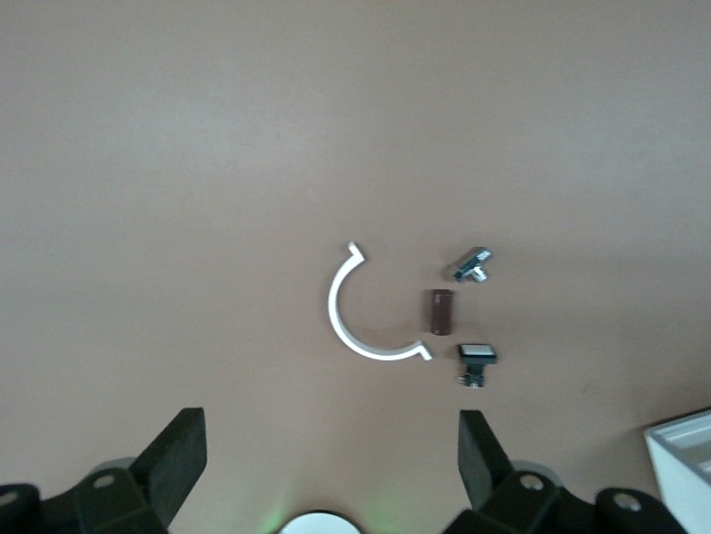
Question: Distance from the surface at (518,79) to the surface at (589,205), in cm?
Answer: 19.5 cm.

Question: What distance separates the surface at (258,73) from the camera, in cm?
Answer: 56.8 cm.

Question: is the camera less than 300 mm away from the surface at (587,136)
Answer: No.

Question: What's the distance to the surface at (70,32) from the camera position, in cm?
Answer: 56.6 cm.

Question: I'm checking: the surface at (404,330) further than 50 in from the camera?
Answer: No.

